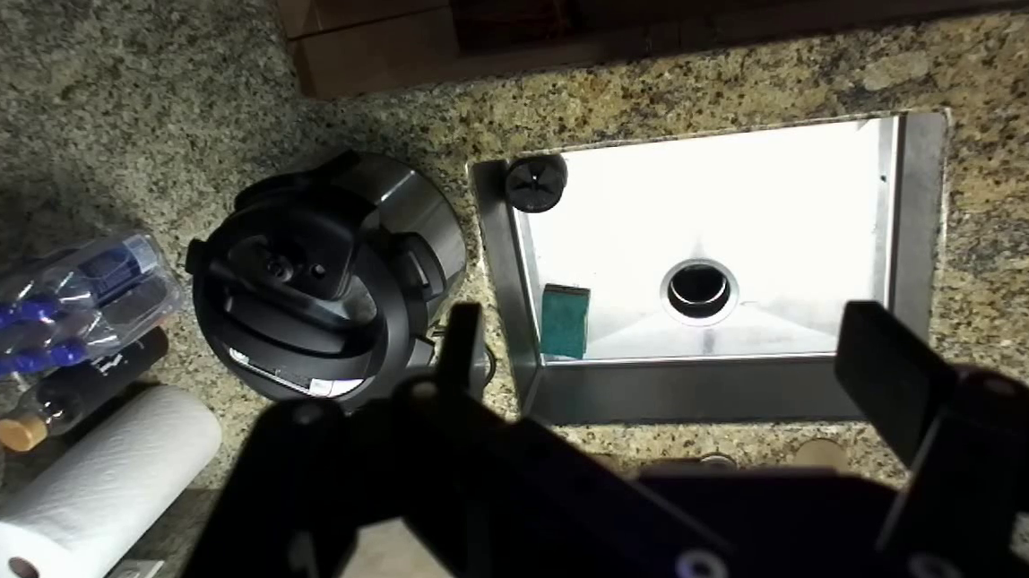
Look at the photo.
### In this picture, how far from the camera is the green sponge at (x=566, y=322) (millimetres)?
about 1022 millimetres

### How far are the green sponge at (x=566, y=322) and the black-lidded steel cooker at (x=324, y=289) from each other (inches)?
about 19.3 inches

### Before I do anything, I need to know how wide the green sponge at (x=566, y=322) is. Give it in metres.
about 0.073 metres

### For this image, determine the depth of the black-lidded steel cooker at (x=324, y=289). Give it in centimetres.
about 59.7 centimetres

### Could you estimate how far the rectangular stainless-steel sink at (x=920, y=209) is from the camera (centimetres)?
about 78.5 centimetres

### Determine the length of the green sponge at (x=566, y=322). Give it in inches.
about 4.5 inches

